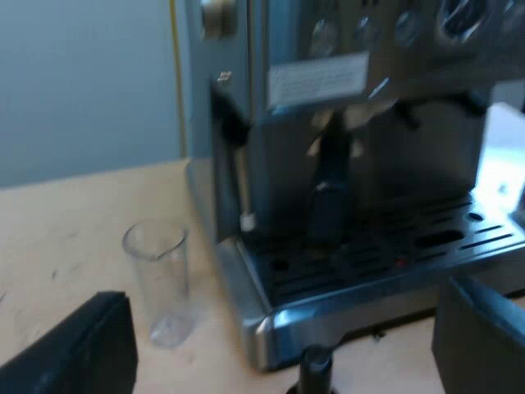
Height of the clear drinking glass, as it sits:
11.3 cm
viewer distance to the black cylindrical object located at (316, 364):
35.9 cm
